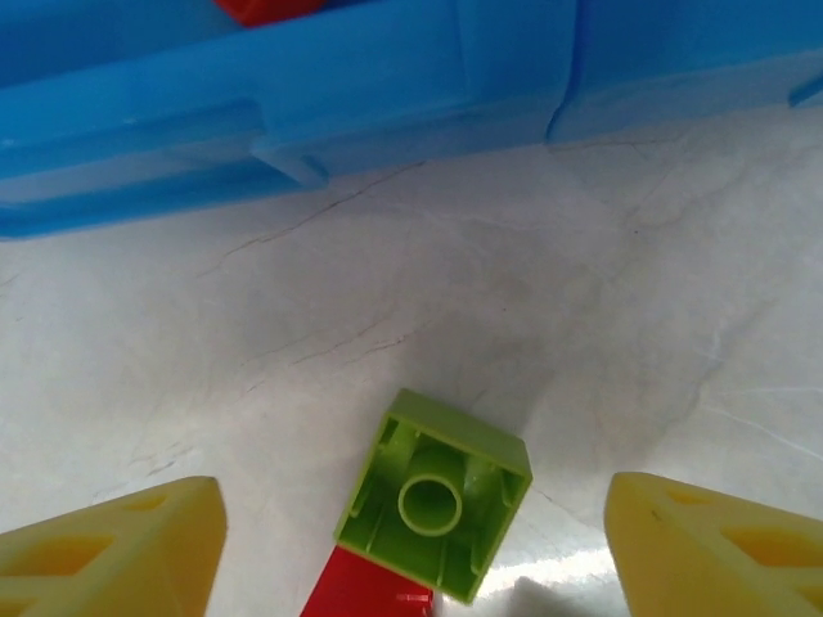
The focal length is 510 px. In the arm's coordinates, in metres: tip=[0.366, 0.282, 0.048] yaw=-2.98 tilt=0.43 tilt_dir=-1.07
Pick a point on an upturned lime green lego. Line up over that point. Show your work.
Upturned lime green lego: pixel (435, 495)
Spot straight below the gripper: (421, 477)
Error right in the image ≈ 0.002 m
Error up in the image ≈ -0.006 m
Image right, in the arm's axes = (cos(yaw), sin(yaw)) = (cos(-2.98), sin(-2.98)) = (-0.987, -0.161)
Image up, in the arm's axes = (-sin(yaw), cos(yaw)) = (0.161, -0.987)
Move = error right × image right + error up × image up = 0.002 × (-0.987, -0.161) + (-0.006) × (0.161, -0.987) = (-0.003, 0.006) m
Goal = tip + move = (0.366, 0.282) + (-0.003, 0.006) = (0.363, 0.288) m
Distance to move = √((-0.003)² + 0.006²) = 0.007 m
Already lined up (within 0.02 m)? 0.007 < 0.02, so yes
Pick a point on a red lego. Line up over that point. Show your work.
Red lego: pixel (367, 594)
Spot straight below the gripper: (421, 477)
Error right in the image ≈ -0.014 m
Error up in the image ≈ -0.029 m
Image right, in the arm's axes = (cos(yaw), sin(yaw)) = (cos(-2.98), sin(-2.98)) = (-0.987, -0.161)
Image up, in the arm's axes = (-sin(yaw), cos(yaw)) = (0.161, -0.987)
Move = error right × image right + error up × image up = -0.014 × (-0.987, -0.161) + (-0.029) × (0.161, -0.987) = (0.009, 0.031) m
Goal = tip + move = (0.366, 0.282) + (0.009, 0.031) = (0.375, 0.313) m
Distance to move = √(0.009² + 0.031²) = 0.032 m
Already lined up (within 0.02 m)? 0.032 ≥ 0.02, so no
